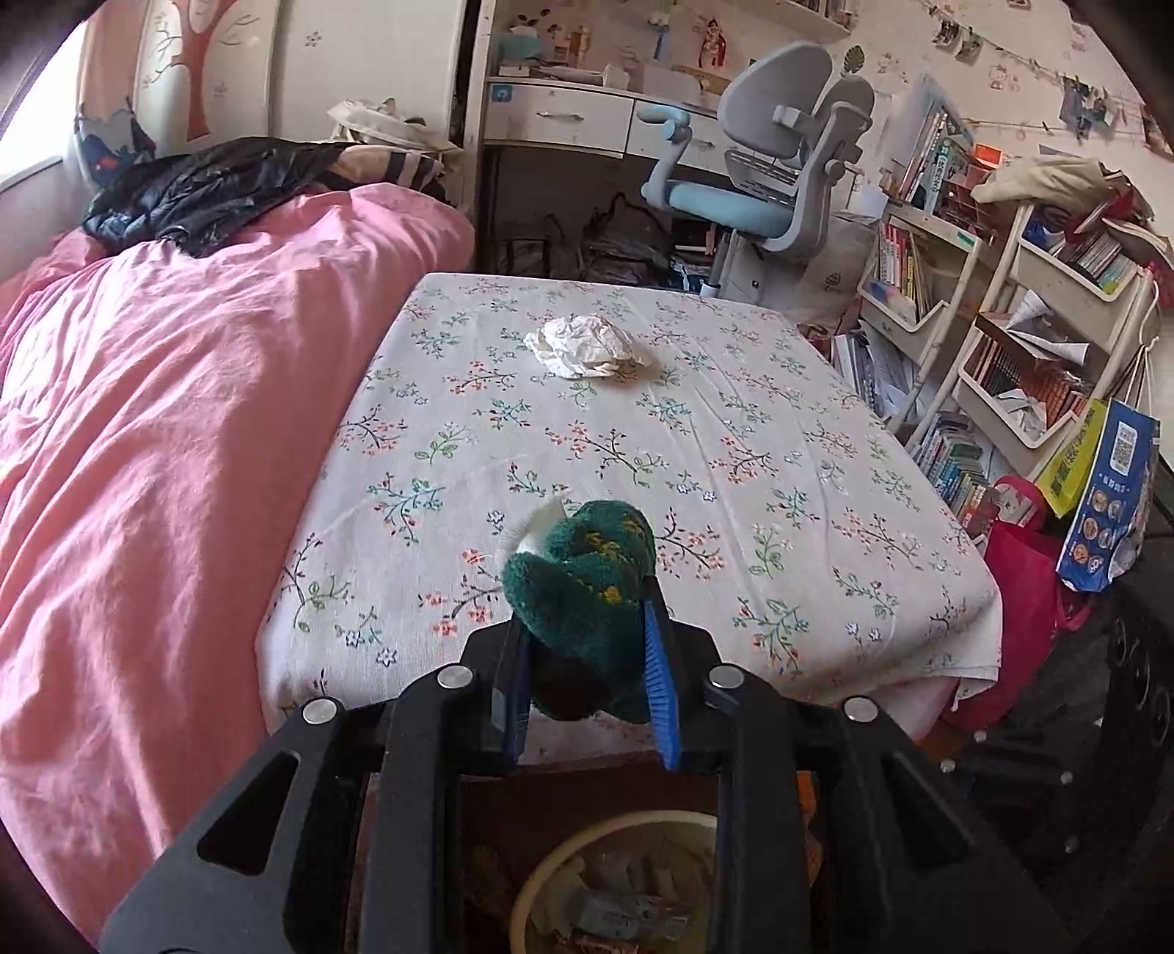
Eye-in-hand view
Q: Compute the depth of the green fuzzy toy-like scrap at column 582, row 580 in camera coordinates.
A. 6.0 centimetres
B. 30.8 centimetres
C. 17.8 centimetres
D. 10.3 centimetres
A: D
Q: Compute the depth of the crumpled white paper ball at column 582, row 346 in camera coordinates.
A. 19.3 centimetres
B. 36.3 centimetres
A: B
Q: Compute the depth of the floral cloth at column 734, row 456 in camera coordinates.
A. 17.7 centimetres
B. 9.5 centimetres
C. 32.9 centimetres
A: C
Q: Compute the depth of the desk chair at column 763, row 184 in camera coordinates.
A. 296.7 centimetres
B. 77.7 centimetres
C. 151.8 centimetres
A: B
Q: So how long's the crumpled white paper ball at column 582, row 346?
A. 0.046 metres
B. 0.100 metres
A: B
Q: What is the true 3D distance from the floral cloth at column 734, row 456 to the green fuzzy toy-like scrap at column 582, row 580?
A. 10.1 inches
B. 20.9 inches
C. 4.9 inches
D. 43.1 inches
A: A
